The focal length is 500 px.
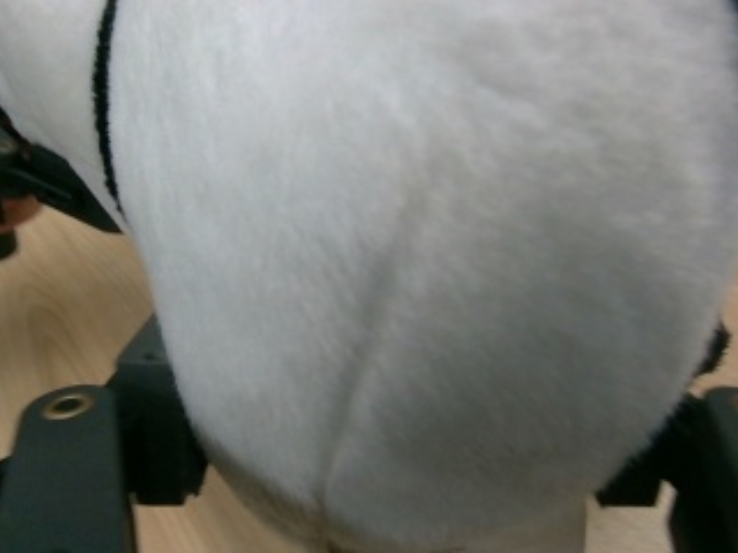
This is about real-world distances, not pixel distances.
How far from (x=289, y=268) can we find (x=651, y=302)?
0.113 ft

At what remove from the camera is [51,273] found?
0.345 metres

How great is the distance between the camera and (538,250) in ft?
0.147

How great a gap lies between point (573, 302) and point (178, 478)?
0.195 ft

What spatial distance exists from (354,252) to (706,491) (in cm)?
5.8

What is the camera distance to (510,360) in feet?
0.163

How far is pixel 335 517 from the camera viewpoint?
2.49 inches

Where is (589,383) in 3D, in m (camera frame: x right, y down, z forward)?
(0.022, 0.011, 0.052)

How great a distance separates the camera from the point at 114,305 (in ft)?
1.022

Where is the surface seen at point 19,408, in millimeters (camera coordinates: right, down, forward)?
(-199, 76, 271)

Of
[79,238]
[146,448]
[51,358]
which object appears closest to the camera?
[146,448]

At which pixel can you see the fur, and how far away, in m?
(425,252), 0.045 m

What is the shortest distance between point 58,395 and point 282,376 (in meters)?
0.035

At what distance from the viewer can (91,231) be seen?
0.368m

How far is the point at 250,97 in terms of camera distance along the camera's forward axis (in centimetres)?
5.5

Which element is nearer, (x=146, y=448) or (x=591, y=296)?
(x=591, y=296)

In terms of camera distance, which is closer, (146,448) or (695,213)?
(695,213)

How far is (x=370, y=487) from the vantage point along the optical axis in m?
0.060
